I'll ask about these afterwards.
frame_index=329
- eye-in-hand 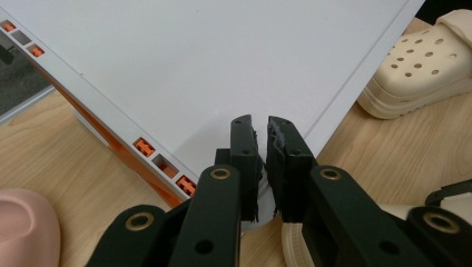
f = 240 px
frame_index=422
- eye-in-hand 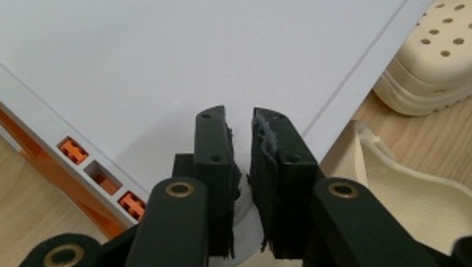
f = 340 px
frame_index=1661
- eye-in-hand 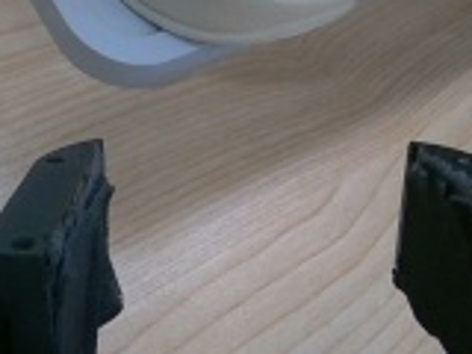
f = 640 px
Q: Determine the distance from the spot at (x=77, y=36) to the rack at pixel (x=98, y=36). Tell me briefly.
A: I get 0.6 centimeters.
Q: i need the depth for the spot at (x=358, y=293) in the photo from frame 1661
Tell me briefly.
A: About 18.4 centimeters.
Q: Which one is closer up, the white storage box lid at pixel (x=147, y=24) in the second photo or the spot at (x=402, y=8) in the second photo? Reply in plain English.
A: Closer: the white storage box lid at pixel (x=147, y=24) in the second photo
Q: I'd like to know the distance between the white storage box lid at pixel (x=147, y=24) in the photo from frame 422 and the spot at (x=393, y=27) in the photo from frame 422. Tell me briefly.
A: roughly 10.2 centimeters
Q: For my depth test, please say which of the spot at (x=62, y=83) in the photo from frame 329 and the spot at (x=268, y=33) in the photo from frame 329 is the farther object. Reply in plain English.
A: The spot at (x=268, y=33) in the photo from frame 329, I'd say.
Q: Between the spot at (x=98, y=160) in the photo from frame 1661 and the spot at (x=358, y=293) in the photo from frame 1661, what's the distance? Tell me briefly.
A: Just about 10.5 centimeters.
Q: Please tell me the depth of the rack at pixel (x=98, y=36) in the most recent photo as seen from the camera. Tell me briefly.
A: It's about 16.8 centimeters away.
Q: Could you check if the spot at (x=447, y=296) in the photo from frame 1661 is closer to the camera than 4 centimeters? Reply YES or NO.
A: NO.
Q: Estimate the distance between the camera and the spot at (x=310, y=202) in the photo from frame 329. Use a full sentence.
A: The camera is 7.5 centimeters from the spot at (x=310, y=202) in the photo from frame 329.
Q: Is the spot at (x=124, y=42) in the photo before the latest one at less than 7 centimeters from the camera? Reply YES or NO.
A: NO.
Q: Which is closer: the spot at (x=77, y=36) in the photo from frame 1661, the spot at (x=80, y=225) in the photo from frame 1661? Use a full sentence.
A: The spot at (x=80, y=225) in the photo from frame 1661 is closer to the camera.
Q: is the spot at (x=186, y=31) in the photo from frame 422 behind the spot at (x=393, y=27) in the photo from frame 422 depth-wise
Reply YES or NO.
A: NO.
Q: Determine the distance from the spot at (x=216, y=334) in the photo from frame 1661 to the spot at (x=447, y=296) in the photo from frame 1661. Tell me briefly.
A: approx 8.1 centimeters
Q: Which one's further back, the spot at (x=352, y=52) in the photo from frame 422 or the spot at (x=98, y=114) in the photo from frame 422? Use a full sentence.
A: The spot at (x=352, y=52) in the photo from frame 422 is deeper.
